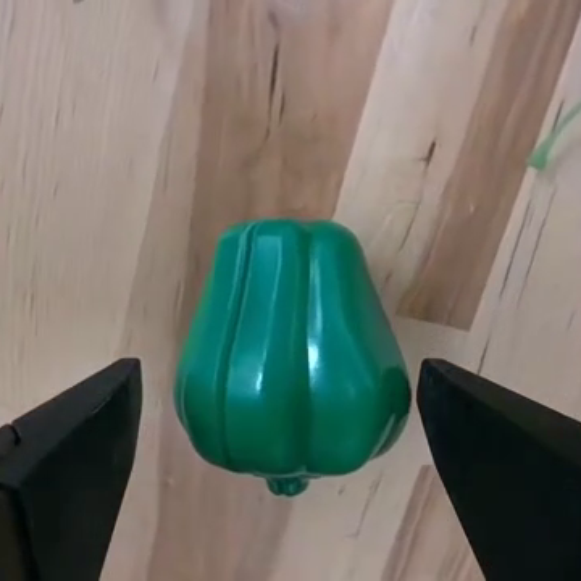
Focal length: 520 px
Q1. How far must the fingertips go to be at the green toy pepper at pixel [288, 380], in cm? Just the number.
A1. 1.6

